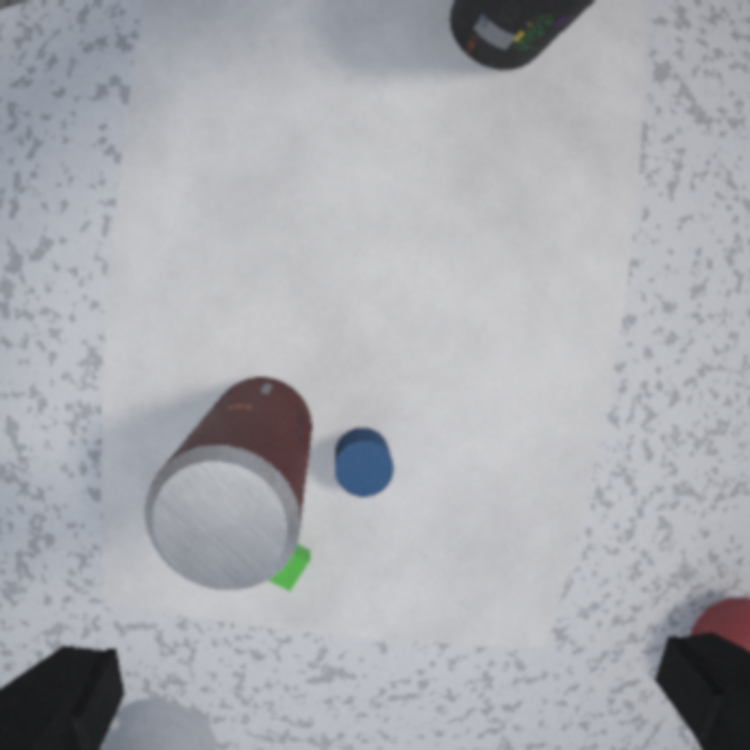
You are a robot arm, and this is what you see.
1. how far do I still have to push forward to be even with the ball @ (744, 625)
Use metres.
Around 0.183 metres.
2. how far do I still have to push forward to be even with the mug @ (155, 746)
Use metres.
Around 0.190 metres.
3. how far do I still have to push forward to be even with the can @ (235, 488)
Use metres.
Around 0.100 metres.
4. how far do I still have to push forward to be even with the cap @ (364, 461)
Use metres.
Around 0.206 metres.
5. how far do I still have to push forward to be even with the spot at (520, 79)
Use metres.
Around 0.232 metres.
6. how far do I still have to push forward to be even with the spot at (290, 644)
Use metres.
Around 0.234 metres.
